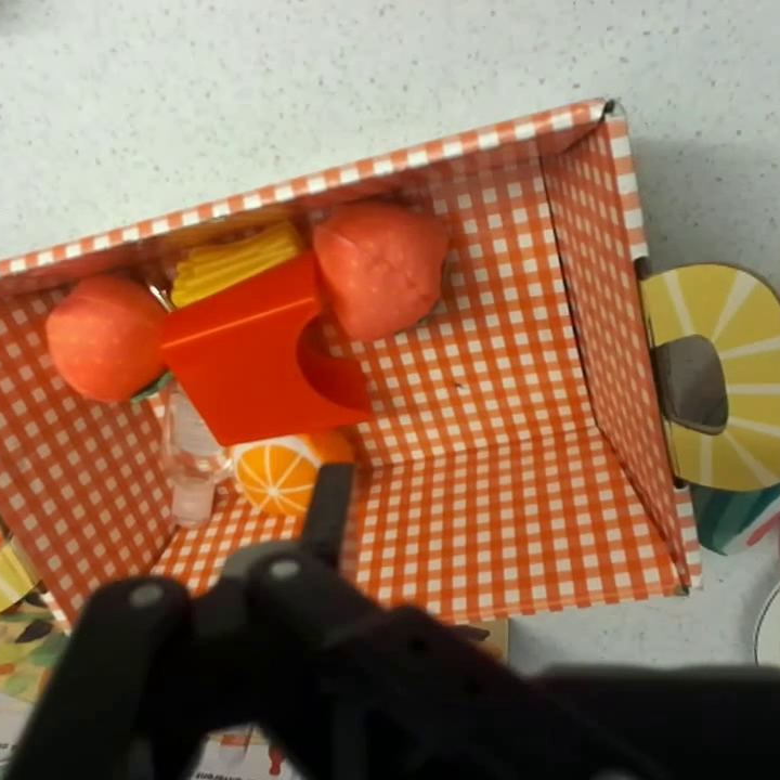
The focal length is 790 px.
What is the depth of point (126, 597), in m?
0.11
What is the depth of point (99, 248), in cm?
25.7
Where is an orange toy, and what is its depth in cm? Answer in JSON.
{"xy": [380, 242], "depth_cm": 29.7}
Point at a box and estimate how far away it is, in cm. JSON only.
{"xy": [520, 505], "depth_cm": 34.6}
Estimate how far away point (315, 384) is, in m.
0.34
